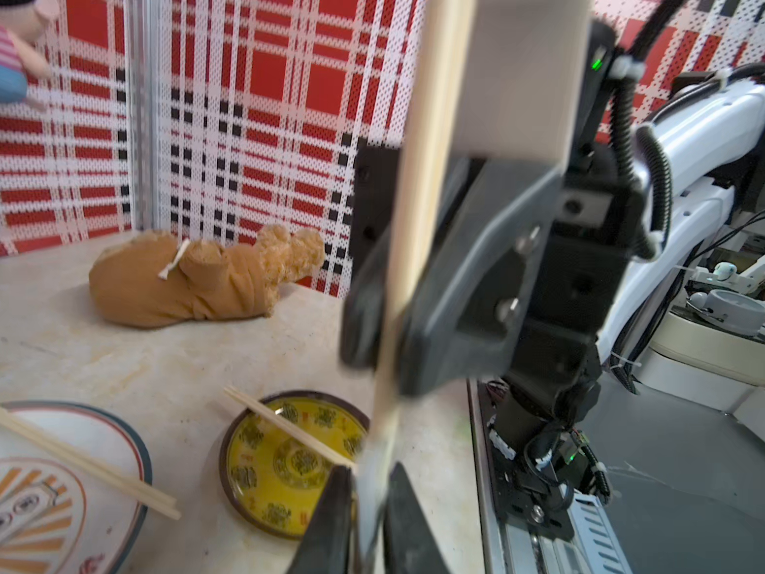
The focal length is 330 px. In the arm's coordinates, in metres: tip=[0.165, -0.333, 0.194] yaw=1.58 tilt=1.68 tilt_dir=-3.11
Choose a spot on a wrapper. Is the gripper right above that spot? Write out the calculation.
Wrapper: pixel (366, 511)
Spot straight below the gripper: below the picture
Gap right in the picture ≈ -0.001 m
Gap up in the picture ≈ -0.017 m (measured in the arm's xy plane; from this camera angle, the point appears above the landing spot)
Picture right, in the arm's axes = (cos(yaw), sin(yaw)) = (cos(1.58), sin(1.58)) = (-0.009, 1.000)
Picture up, in the arm's axes = (-sin(yaw), cos(yaw)) = (-1.000, -0.009)
Move = gap right × picture right + gap up × picture up = -0.001 × (-0.009, 1.000) + (-0.017) × (-1.000, -0.009) = (0.017, -0.001) m
Goal = tip + move = (0.165, -0.333) + (0.017, -0.001) = (0.182, -0.334) m
Distance to move = √(0.017² + (-0.001)²) = 0.017 m
Lined up (within 0.02 m)? 0.017 < 0.02, so yes
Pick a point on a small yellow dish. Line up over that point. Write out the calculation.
Small yellow dish: pixel (264, 476)
Spot straight below the gripper: below the picture
Gap right in the picture ≈ -0.053 m
Gap up in the picture ≈ 0.145 m
Picture right, in the arm's axes = (cos(yaw), sin(yaw)) = (cos(1.58), sin(1.58)) = (-0.009, 1.000)
Picture up, in the arm's axes = (-sin(yaw), cos(yaw)) = (-1.000, -0.009)
Move = gap right × picture right + gap up × picture up = -0.053 × (-0.009, 1.000) + 0.145 × (-1.000, -0.009) = (-0.145, -0.054) m
Goal = tip + move = (0.165, -0.333) + (-0.145, -0.054) = (0.020, -0.387) m
Distance to move = √((-0.145)² + (-0.054)²) = 0.155 m
Lined up before moving (within 0.02 m)? 0.155 ≥ 0.02, so no
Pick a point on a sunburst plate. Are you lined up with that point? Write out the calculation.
Sunburst plate: pixel (111, 501)
Spot straight below the gripper: below the picture
Gap right in the picture ≈ -0.150 m
Gap up in the picture ≈ 0.101 m
Picture right, in the arm's axes = (cos(yaw), sin(yaw)) = (cos(1.58), sin(1.58)) = (-0.009, 1.000)
Picture up, in the arm's axes = (-sin(yaw), cos(yaw)) = (-1.000, -0.009)
Move = gap right × picture right + gap up × picture up = -0.150 × (-0.009, 1.000) + 0.101 × (-1.000, -0.009) = (-0.100, -0.151) m
Goal = tip + move = (0.165, -0.333) + (-0.100, -0.151) = (0.065, -0.484) m
Distance to move = √((-0.100)² + (-0.151)²) = 0.181 m
Lined up (within 0.02 m)? 0.181 ≥ 0.02, so no
